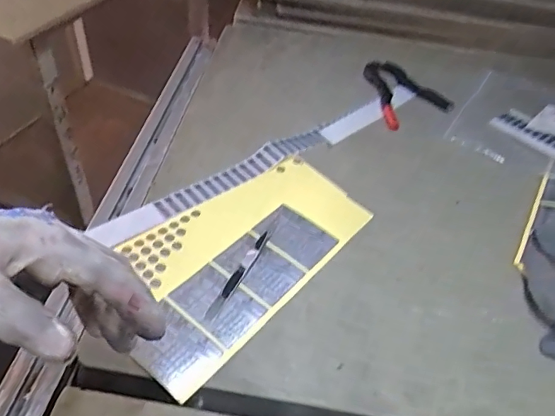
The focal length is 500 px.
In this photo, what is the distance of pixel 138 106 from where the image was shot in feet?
5.233

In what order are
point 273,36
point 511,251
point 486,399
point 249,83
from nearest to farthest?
point 486,399 → point 511,251 → point 249,83 → point 273,36

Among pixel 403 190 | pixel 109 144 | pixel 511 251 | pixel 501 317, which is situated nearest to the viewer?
pixel 501 317

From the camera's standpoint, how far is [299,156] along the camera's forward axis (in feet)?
1.956

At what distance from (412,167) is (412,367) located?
0.276 m

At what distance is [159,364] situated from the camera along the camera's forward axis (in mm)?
391

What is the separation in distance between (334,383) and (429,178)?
0.310m

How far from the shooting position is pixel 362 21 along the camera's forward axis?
82.5 cm

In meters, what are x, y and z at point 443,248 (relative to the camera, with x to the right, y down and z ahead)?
(0.175, 0.042, 0.527)

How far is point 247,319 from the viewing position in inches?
16.96

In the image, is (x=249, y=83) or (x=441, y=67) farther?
(x=441, y=67)

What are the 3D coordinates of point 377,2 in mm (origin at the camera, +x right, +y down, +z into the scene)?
(162, -332, 807)

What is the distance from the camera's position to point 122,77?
160.8 cm

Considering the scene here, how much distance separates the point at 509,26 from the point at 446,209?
0.481m

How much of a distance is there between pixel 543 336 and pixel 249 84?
0.481m

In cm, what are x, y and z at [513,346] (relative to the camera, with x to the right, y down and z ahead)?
(21.1, 12.4, 44.7)

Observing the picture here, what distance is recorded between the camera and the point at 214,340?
0.413 meters

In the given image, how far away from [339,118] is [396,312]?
304 mm

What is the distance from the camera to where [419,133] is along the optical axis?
663 millimetres

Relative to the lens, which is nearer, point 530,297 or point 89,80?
point 530,297

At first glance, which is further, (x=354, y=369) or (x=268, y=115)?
(x=268, y=115)

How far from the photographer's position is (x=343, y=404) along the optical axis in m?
0.388

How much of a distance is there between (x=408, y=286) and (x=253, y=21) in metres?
0.547
